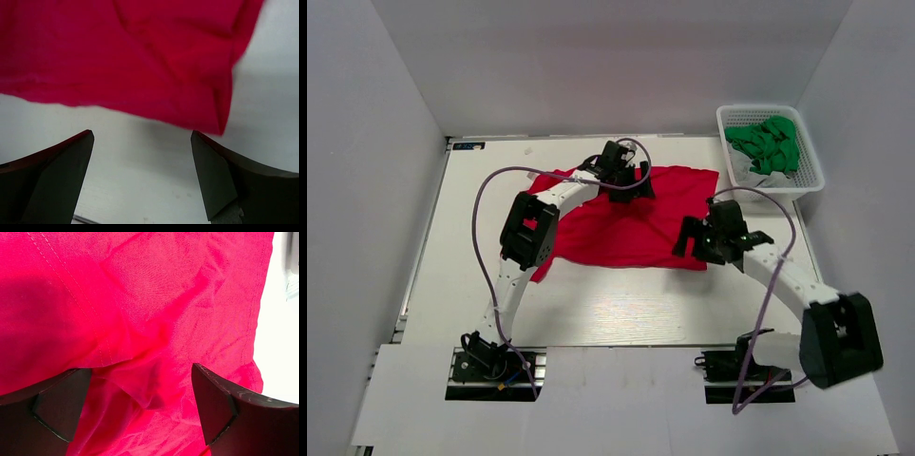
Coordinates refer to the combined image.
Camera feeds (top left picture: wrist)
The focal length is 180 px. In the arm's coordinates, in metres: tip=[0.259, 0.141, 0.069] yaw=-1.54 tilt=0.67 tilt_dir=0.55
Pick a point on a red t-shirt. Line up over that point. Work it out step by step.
Red t-shirt: at (140, 56)
Going straight down, the gripper lands at: (163, 114)
Error right in the picture: about -0.026 m
Error up in the picture: about 0.061 m
Picture right, in the arm's axes = (cos(yaw), sin(yaw)) = (cos(-1.54), sin(-1.54)) = (0.031, -1.000)
Picture up, in the arm's axes = (-sin(yaw), cos(yaw)) = (1.000, 0.031)
Move = error right * picture right + error up * picture up = -0.026 * (0.031, -1.000) + 0.061 * (1.000, 0.031) = (0.060, 0.028) m
Goal = tip + move = (0.259, 0.141) + (0.060, 0.028) = (0.319, 0.169) m
Distance to move = sqrt(0.060^2 + 0.028^2) = 0.066 m
Lined up before moving (within 0.02 m)? 0.066 >= 0.02, so no
